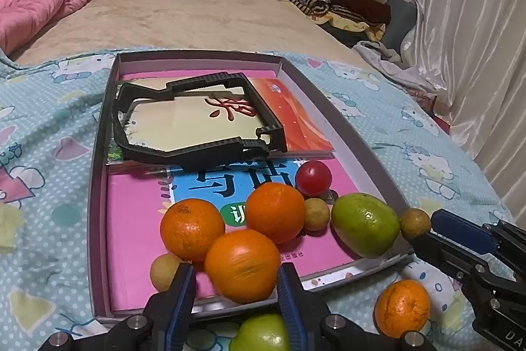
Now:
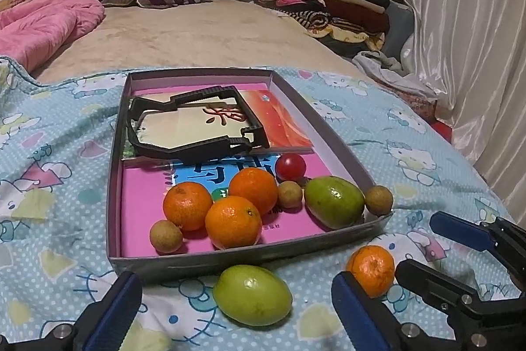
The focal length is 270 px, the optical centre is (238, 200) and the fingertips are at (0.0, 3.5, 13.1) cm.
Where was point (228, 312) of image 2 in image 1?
out of view
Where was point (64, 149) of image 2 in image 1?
[37, 148]
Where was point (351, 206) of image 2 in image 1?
[389, 235]
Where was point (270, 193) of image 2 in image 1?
[298, 217]
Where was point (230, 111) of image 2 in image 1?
[238, 103]
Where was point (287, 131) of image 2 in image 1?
[303, 130]
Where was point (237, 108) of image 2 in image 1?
[246, 99]
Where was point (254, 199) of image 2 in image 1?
[280, 225]
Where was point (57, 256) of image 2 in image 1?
[30, 299]
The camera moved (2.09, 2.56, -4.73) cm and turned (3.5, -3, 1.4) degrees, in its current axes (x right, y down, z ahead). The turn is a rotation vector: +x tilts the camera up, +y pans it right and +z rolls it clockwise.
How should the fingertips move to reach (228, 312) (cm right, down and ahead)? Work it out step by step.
In image 1: out of view, so can't triangulate
Depth ≈ 15.6 cm
Right of the camera ≈ -0.6 cm
Down from the camera ≈ 6.9 cm
From the fingertips = (right, down, depth) - fingertips = (-0.6, 6.9, 15.6) - (0.0, 3.5, 13.1) = (-0.6, 3.4, 2.5) cm
Would closing now pinch that exact spot? no
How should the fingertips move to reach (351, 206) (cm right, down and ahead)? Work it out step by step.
In image 1: (389, 235)
Lens distortion: too large to triangulate
Depth ≈ 20.2 cm
Right of the camera ≈ 9.0 cm
Down from the camera ≈ 0.5 cm
From the fingertips = (right, down, depth) - fingertips = (9.0, 0.5, 20.2) - (0.0, 3.5, 13.1) = (9.0, -3.0, 7.1) cm
Would closing now pinch that exact spot? no
